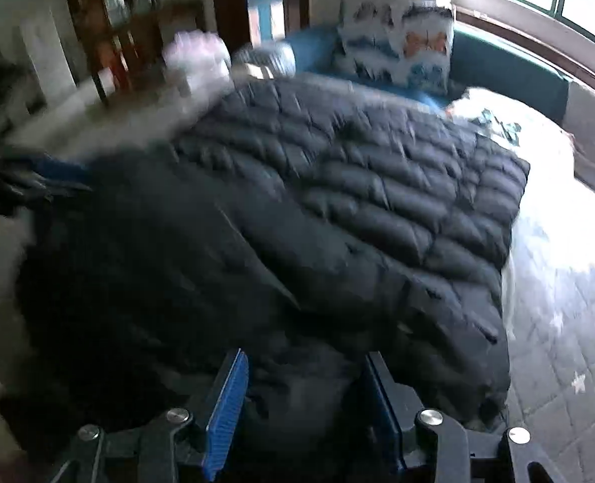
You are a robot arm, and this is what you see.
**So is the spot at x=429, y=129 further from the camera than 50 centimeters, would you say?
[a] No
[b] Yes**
[a] No

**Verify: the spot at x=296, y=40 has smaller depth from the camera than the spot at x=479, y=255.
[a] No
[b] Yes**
[a] No

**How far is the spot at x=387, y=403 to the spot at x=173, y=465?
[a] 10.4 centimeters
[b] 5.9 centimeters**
[b] 5.9 centimeters

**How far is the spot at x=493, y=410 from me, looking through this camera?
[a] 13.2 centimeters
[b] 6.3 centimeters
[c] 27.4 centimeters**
[a] 13.2 centimeters

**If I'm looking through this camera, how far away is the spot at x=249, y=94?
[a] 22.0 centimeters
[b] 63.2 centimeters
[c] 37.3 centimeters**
[c] 37.3 centimeters

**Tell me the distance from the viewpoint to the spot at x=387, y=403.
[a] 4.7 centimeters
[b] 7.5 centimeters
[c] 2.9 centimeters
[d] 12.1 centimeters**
[b] 7.5 centimeters

